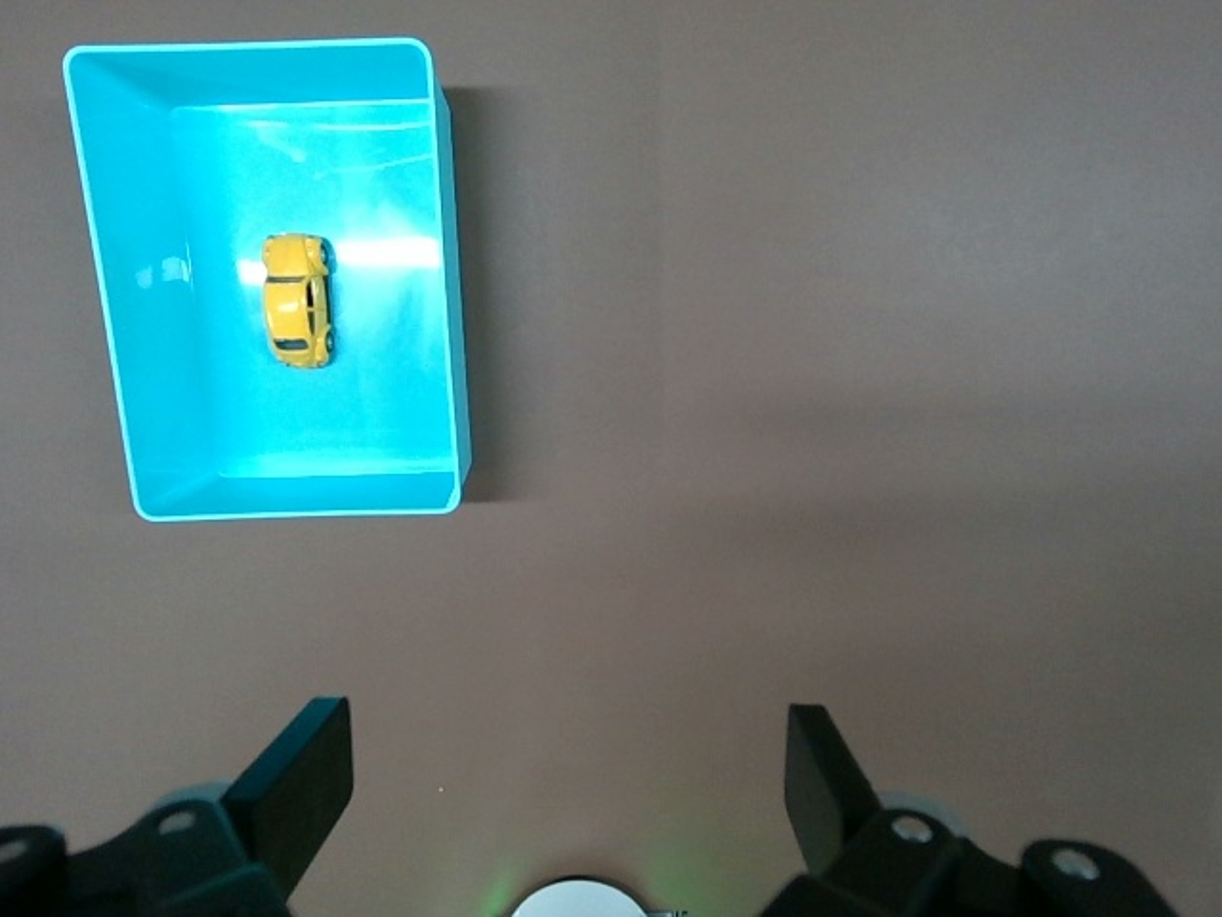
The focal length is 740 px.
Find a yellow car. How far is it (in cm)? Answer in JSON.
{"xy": [294, 297], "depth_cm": 57.5}
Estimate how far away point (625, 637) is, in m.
0.670
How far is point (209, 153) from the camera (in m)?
0.586
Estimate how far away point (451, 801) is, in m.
0.701
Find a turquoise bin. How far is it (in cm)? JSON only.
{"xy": [214, 148], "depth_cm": 58.5}
